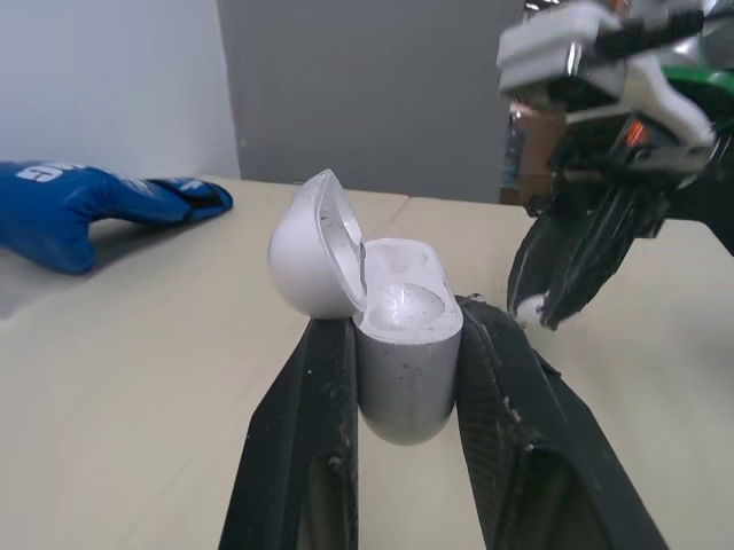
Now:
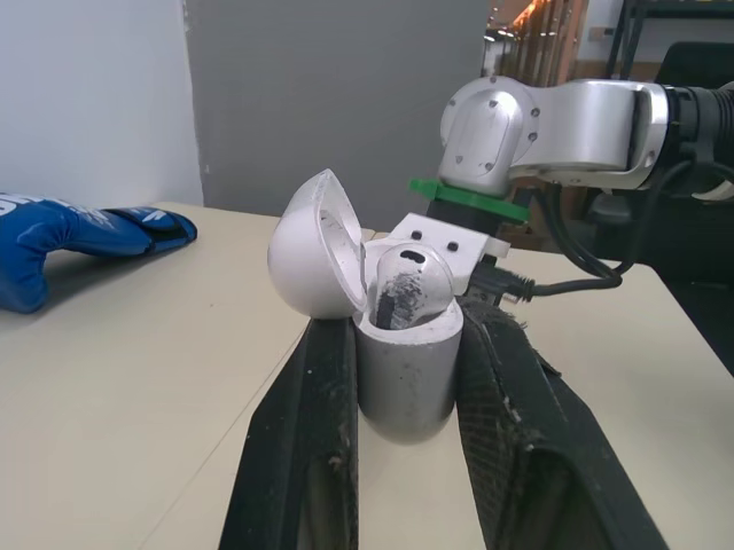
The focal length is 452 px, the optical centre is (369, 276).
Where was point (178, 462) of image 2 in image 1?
[212, 405]
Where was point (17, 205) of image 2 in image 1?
[63, 171]
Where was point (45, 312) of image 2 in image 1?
[92, 274]
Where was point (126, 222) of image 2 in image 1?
[165, 191]
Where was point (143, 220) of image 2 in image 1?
[181, 188]
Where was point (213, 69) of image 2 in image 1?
[247, 42]
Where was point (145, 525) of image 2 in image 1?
[180, 459]
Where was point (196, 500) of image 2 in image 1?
[228, 439]
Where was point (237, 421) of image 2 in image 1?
[269, 370]
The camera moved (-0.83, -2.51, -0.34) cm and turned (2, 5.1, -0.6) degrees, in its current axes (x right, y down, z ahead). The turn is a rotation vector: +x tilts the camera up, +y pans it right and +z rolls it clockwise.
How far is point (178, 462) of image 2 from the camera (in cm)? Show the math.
Match in image 1: (212, 405)
Lens distortion: small
With the camera's turn undone = (212, 405) rotated by (-2, -5.1, 0.6) degrees = (162, 425)
Shift in y = 425 - 462 = -37 px
Pixels from centre = 425 - 276 = 149 px
Depth = (focal length × move down - pixels from centre × move ahead) / shift = (452 × (-2.51) - 149 × (-0.34)) / (-37) = (-1134.52 - (-50.66)) / (-37) = -1083.86 / (-37) = 29.3 cm
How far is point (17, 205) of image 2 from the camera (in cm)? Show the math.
Match in image 1: (63, 171)
Lens distortion: small
With the camera's turn undone = (63, 171) rotated by (-2, -5.1, 0.6) degrees = (4, 177)
Shift in y = 177 - 205 = -28 px
Pixels from centre = 177 - 276 = -99 px
Depth = (focal length × move down - pixels from centre × move ahead) / shift = (452 × (-2.51) - (-99) × (-0.34)) / (-28) = (-1134.52 - 33.66) / (-28) = -1168.18 / (-28) = 41.7 cm
